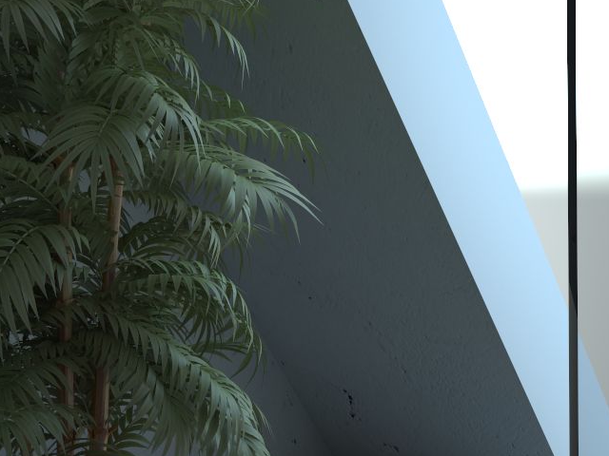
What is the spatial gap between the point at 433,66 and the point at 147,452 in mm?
1665

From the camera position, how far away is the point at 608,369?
48 cm

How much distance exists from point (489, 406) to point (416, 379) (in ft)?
0.86

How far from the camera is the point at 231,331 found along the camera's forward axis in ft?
10.5

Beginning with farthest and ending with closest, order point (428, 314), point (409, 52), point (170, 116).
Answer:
point (428, 314)
point (409, 52)
point (170, 116)

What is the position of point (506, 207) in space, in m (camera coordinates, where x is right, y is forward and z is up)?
(0.58, 2.46, 0.06)

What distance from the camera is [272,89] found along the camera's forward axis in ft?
7.65

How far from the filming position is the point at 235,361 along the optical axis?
3.22 m

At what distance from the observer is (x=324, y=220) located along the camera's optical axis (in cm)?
258

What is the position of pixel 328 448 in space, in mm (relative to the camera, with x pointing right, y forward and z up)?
(99, 3599, -926)

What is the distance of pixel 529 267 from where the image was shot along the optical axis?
8.37 feet

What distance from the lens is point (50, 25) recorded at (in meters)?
1.12

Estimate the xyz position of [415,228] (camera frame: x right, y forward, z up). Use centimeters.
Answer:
(30, 236, 0)

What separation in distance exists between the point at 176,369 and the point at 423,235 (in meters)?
1.12

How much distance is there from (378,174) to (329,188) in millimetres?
209

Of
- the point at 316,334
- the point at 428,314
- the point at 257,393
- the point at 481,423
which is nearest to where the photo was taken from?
the point at 428,314

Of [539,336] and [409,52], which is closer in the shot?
[409,52]

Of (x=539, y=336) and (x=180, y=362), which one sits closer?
(x=180, y=362)

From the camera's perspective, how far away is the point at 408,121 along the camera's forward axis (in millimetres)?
2139

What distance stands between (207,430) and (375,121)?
1.05 m

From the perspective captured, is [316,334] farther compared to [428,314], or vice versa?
[316,334]

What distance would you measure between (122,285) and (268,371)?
77.2 inches

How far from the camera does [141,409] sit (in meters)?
1.34
